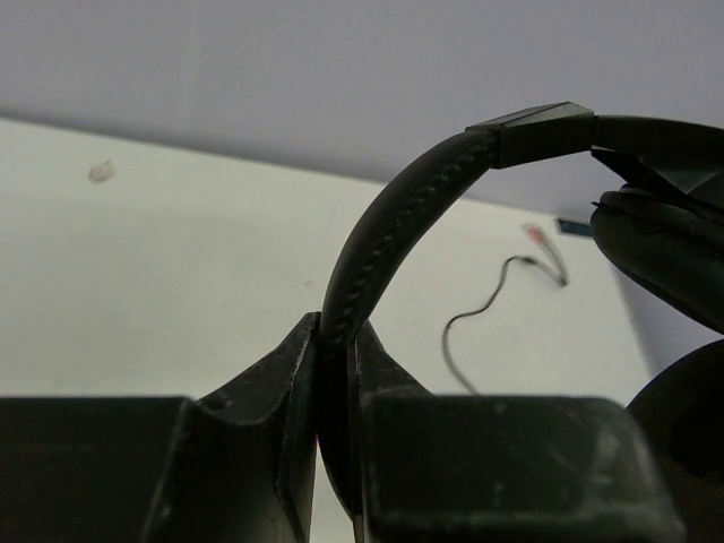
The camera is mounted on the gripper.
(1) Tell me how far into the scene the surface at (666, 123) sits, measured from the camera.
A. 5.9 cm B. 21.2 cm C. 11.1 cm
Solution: C
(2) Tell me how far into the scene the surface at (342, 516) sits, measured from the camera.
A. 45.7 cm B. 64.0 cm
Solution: A
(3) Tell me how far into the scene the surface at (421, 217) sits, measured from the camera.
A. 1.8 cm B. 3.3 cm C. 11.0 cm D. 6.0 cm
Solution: C
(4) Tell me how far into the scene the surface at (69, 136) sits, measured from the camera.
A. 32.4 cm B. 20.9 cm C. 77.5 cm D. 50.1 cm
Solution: D
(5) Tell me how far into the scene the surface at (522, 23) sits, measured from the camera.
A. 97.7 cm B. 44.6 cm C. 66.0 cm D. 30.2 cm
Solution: B
